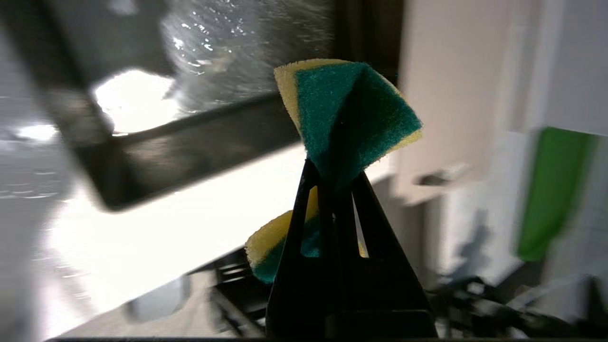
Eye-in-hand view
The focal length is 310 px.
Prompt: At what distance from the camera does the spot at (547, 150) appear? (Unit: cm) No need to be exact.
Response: 70

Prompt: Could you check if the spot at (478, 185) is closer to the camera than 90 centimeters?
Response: Yes

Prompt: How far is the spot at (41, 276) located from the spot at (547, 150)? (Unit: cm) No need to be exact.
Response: 91

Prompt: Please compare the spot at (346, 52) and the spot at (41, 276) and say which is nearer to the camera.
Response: spot at (41, 276)

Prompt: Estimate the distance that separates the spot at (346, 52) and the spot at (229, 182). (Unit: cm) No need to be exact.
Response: 39

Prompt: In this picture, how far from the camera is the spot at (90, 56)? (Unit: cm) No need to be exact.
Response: 42

